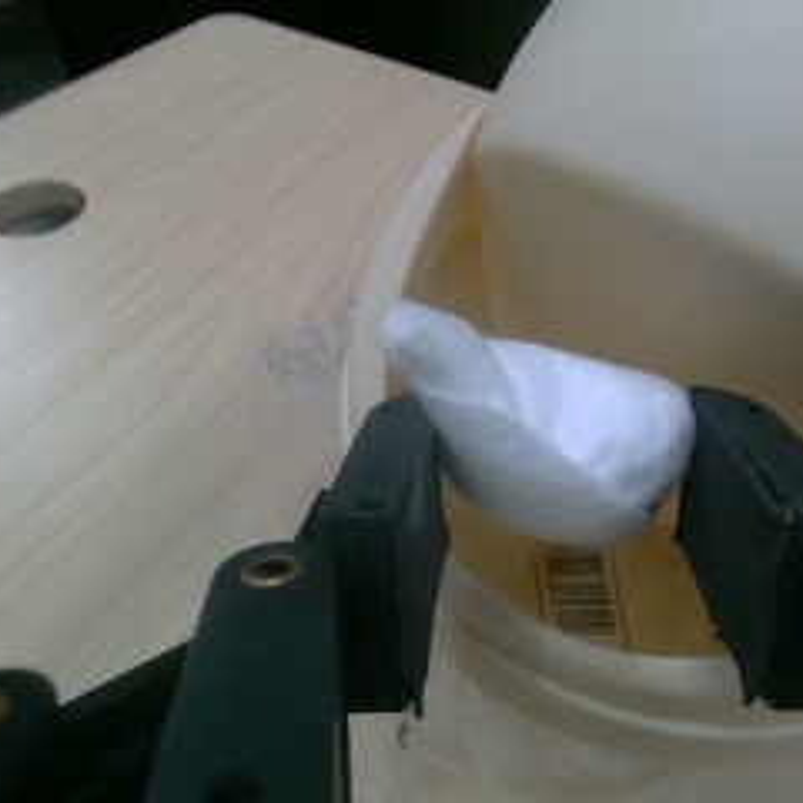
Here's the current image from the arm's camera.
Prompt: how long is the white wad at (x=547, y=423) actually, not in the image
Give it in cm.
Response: 3.5

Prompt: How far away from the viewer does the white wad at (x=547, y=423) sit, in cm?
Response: 9.4

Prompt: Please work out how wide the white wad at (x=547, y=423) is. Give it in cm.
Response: 2.4

